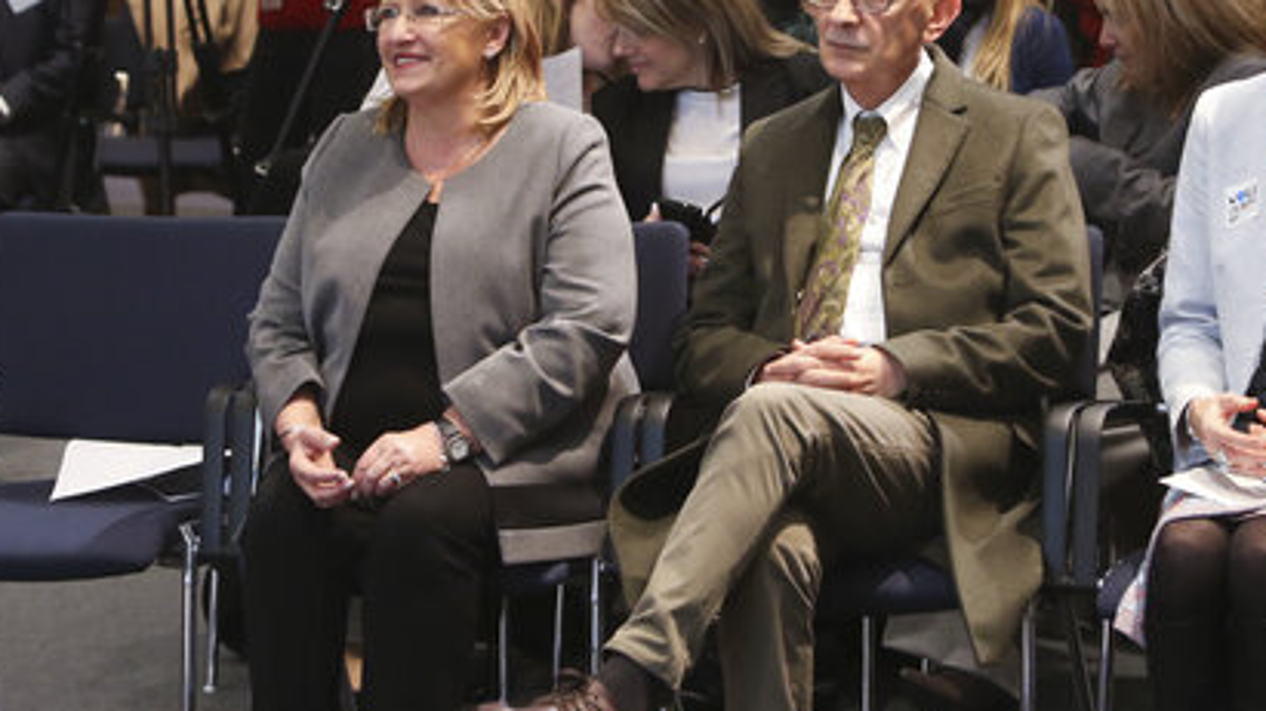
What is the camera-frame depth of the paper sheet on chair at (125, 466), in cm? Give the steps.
Edge pixels: (54, 477), (204, 451)
Actual size across the line of sight ≈ 23.1 cm
Size in pixels = √((204 - 54)² + (477 - 451)²) = 152 px
Focal length ≈ 2990 px
Distance = focal length × actual size / size in pixels = 2990 × 23.1 / 152 = 454.4 cm
